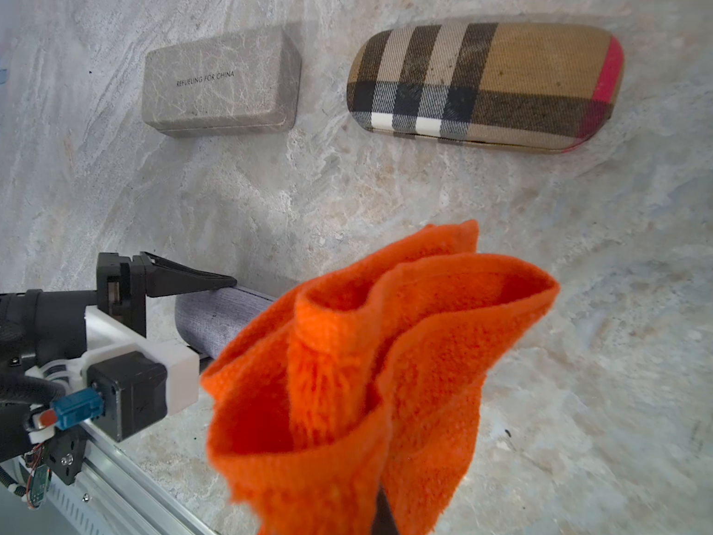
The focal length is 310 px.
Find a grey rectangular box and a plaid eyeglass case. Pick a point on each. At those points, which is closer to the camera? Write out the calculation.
Grey rectangular box: pixel (222, 85), depth ≈ 26.6 cm
Plaid eyeglass case: pixel (502, 85), depth ≈ 18.4 cm
Depths: 18.4 < 26.6
Closer to the camera: plaid eyeglass case
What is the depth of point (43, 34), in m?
0.442
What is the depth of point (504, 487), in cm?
21.4
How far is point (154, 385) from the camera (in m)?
0.160
